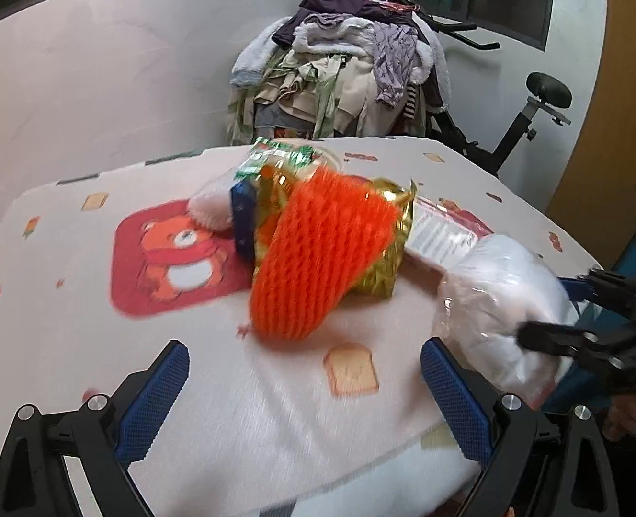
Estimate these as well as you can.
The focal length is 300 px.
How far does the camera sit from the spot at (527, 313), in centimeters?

Somewhere near 14.3 centimeters.

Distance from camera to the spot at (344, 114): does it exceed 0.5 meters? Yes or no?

yes

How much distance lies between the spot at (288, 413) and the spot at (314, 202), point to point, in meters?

approx 0.144 meters

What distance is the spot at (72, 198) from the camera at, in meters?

Looks like 0.336 meters.

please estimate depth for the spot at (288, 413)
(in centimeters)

It's 18.7 centimeters away.

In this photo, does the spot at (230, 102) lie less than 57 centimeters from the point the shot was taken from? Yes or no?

no

